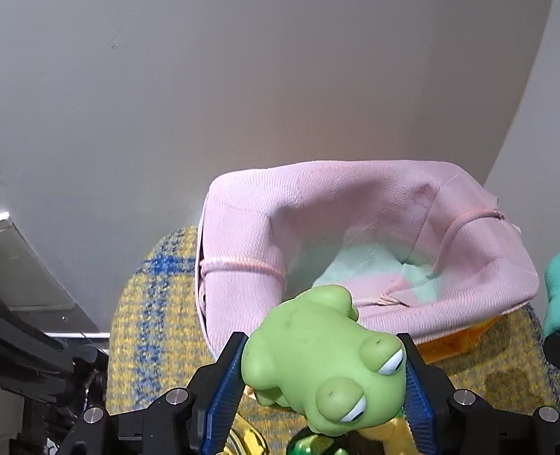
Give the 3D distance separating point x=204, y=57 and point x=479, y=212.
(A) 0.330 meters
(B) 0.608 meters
(A)
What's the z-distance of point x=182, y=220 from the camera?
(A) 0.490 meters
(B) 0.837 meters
(A)
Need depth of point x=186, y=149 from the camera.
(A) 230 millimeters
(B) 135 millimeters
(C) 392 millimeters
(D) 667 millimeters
(C)
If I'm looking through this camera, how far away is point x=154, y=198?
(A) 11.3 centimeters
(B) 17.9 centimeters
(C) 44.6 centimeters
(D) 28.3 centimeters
(C)
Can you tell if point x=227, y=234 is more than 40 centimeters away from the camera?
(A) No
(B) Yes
(A)
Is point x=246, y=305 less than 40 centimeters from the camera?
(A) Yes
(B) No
(A)
